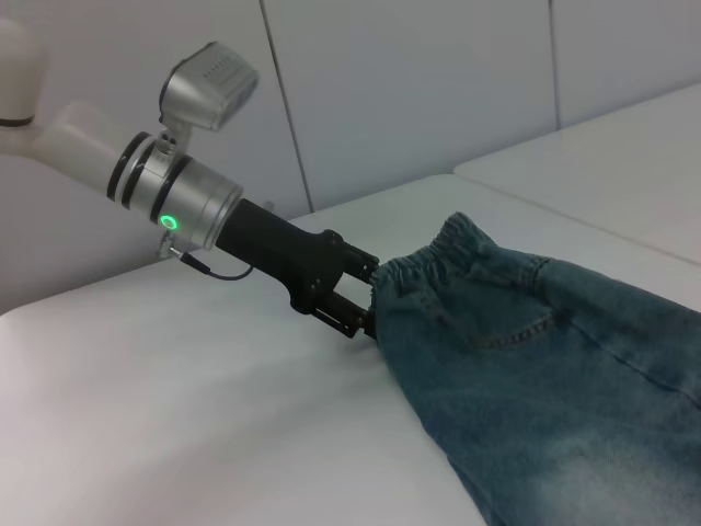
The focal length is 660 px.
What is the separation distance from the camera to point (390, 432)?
446 millimetres

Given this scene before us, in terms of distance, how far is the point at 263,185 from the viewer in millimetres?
861

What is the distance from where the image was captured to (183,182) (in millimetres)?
471

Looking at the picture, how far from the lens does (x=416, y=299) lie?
0.534 m

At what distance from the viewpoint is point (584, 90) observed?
1.007 m

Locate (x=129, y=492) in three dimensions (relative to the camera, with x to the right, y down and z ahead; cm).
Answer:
(-15.1, 15.1, 44.3)

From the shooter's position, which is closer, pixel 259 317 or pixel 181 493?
pixel 181 493

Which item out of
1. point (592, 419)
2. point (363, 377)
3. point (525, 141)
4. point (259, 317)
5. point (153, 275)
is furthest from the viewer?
point (525, 141)

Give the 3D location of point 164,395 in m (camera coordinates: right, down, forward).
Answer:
(-0.158, 0.107, 0.546)

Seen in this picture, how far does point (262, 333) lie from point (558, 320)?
0.265m

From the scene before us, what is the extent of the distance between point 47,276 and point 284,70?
15.00 inches

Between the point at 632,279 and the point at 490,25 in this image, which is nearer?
the point at 632,279

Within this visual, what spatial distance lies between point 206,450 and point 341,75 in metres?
0.544

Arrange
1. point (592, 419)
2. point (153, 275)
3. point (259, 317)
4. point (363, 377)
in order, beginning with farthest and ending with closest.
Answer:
point (153, 275), point (259, 317), point (363, 377), point (592, 419)

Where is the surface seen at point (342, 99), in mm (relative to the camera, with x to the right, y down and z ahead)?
(-20, -215, 863)

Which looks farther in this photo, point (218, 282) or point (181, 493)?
point (218, 282)

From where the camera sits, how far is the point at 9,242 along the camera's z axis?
77.8 centimetres

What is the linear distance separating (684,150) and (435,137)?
1.032 ft

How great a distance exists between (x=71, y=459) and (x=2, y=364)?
22.0 cm

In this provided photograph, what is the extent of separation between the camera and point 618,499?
34.3 cm

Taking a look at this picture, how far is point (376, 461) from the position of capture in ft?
1.387

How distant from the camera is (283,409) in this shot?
1.622ft

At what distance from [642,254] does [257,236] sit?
348 millimetres
